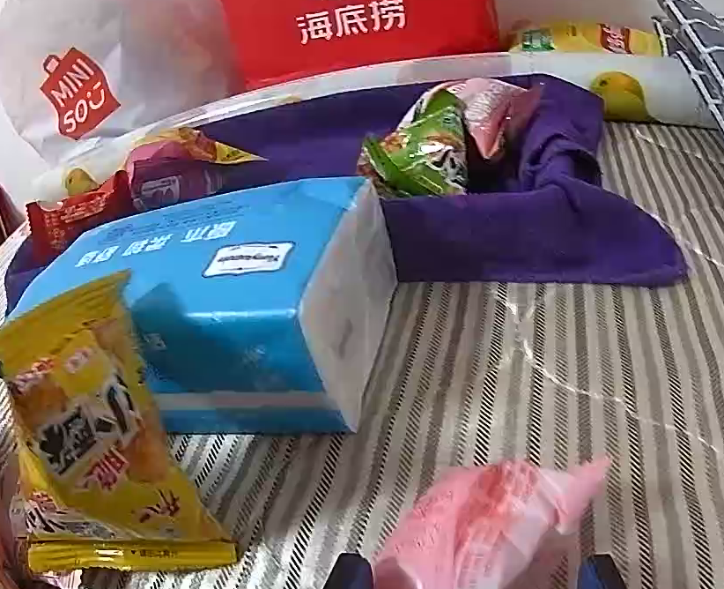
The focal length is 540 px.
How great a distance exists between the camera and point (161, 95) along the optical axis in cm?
48.1

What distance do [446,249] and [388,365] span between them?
0.183 ft

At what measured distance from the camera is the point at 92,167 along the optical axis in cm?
49.4

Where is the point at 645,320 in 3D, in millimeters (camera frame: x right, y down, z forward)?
(107, 6, 188)

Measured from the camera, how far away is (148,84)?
18.56 inches

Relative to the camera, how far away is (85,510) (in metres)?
0.12

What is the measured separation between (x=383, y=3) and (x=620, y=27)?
21.9 centimetres

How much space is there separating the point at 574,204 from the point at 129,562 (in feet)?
0.67

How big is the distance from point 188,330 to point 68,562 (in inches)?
3.24

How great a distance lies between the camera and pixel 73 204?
11.79 inches

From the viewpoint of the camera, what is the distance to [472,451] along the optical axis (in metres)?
0.16

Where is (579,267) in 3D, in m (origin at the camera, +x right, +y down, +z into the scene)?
(0.089, -0.014, 0.214)

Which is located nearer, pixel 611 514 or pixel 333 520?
pixel 611 514

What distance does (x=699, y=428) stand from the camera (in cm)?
14.3

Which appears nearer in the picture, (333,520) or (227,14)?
(333,520)

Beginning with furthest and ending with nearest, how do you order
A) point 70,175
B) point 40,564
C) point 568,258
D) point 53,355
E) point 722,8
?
point 70,175 → point 722,8 → point 568,258 → point 40,564 → point 53,355

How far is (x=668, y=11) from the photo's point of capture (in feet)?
1.07

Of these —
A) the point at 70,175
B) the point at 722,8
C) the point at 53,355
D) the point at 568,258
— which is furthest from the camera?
the point at 70,175

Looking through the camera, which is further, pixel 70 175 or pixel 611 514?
pixel 70 175

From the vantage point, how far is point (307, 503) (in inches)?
6.17

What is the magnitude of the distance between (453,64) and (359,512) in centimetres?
34.0

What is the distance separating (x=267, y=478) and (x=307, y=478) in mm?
15

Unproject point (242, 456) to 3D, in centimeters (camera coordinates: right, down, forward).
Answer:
(-4.3, 5.4, 18.0)
